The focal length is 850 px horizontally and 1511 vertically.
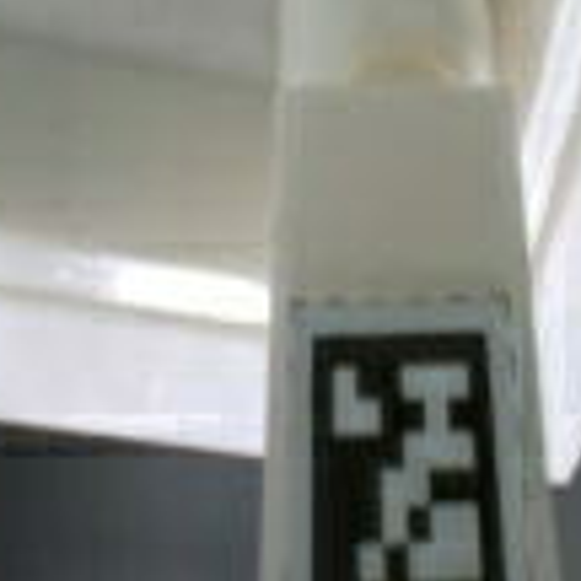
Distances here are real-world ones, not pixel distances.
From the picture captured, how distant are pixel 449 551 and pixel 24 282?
0.081 m

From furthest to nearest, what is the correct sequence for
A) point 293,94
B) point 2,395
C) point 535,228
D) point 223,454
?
point 223,454 > point 2,395 > point 535,228 > point 293,94

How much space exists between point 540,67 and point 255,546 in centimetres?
13.3

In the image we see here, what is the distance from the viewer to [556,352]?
143 millimetres

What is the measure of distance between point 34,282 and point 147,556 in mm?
100

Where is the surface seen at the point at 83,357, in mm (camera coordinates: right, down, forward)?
(-35, 6, 148)

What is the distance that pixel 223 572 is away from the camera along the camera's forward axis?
9.27 inches

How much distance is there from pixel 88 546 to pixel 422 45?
14.7 centimetres

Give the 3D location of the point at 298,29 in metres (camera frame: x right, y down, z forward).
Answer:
(0.001, -0.021, 0.124)

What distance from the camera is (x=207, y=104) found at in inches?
5.99

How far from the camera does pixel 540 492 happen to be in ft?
0.296

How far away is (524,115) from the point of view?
0.124m

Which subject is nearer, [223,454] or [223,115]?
[223,115]

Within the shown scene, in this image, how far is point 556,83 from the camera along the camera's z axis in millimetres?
118

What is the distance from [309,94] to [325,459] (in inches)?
1.20

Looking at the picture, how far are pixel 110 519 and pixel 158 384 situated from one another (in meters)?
0.080

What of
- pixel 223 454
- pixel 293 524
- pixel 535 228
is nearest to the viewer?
pixel 293 524

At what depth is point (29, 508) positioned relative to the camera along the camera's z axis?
0.728ft

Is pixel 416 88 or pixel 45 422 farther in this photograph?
pixel 45 422

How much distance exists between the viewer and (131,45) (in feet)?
0.498

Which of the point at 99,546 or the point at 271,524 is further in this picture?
the point at 99,546

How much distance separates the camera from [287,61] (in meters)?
0.125

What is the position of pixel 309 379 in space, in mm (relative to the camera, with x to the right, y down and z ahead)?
(2, 6, 96)
